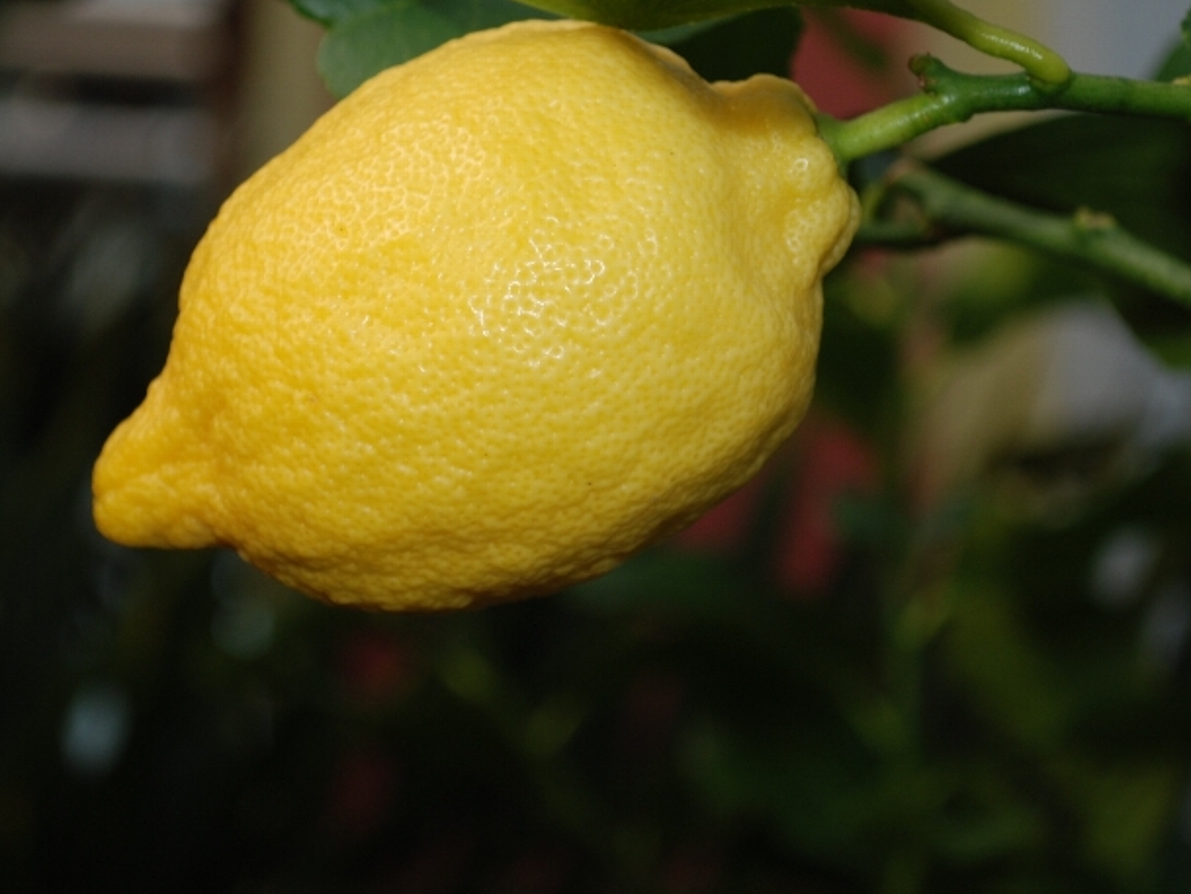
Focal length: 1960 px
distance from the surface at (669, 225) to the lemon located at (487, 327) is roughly 2.4 cm
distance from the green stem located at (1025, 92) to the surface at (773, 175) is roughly 3.1 cm
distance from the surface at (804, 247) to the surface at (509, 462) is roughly 4.7 cm
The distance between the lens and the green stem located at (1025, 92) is 22.6 cm.
